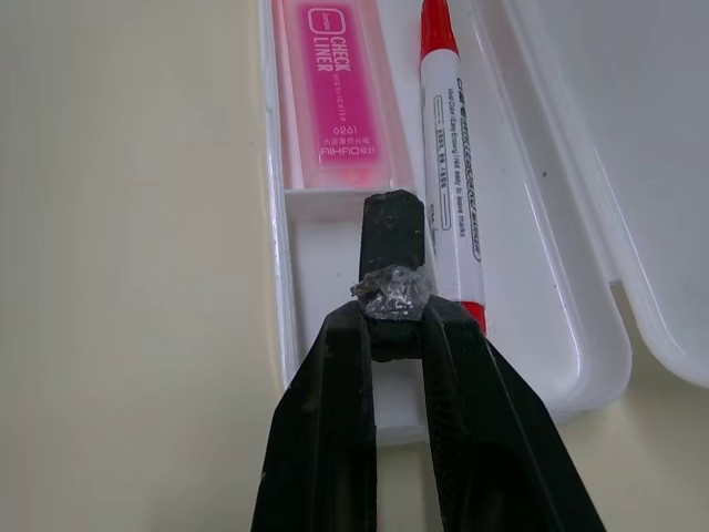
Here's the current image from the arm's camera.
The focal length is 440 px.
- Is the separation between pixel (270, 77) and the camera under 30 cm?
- yes
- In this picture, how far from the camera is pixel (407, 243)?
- 10 cm
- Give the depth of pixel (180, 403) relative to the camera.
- 10 cm
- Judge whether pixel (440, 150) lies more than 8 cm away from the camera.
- yes
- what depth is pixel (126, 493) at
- 10 cm
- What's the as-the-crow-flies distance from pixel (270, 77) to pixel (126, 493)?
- 13 cm
